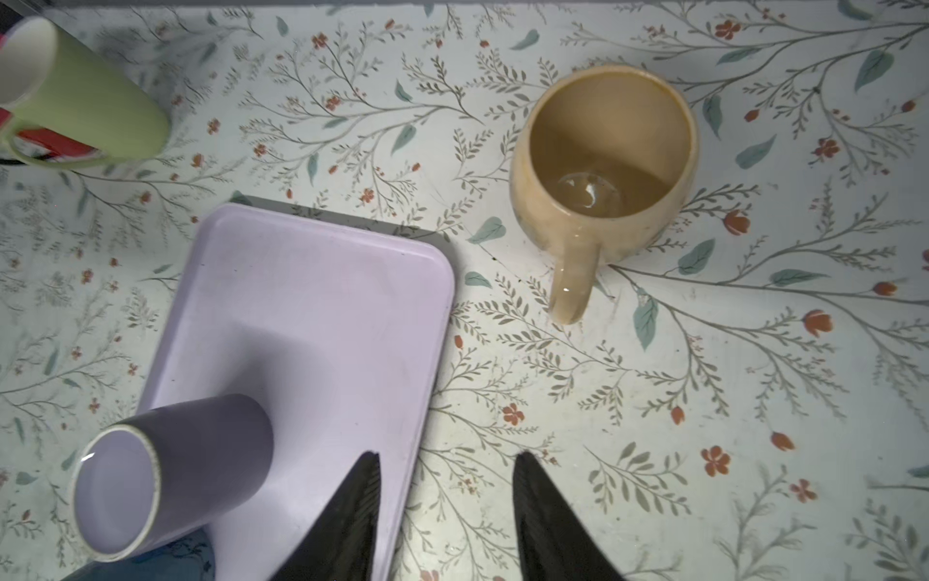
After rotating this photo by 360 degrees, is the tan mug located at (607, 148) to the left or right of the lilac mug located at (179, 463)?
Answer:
right
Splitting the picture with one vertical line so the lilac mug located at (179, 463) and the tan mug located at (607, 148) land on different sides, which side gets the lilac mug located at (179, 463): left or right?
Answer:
left
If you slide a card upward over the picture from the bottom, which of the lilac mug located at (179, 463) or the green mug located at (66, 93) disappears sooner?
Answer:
the lilac mug
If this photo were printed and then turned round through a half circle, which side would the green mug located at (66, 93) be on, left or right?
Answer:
right
